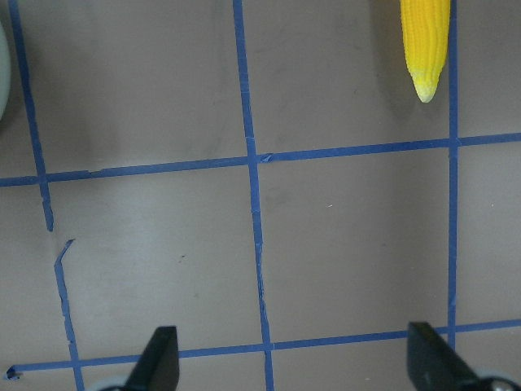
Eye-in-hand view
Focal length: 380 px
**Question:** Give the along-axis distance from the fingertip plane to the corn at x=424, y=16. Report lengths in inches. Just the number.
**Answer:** 9.7

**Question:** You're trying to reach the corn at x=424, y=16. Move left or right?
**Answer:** right

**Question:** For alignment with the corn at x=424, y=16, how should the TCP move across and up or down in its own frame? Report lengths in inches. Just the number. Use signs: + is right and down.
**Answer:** [5.9, -8.5]

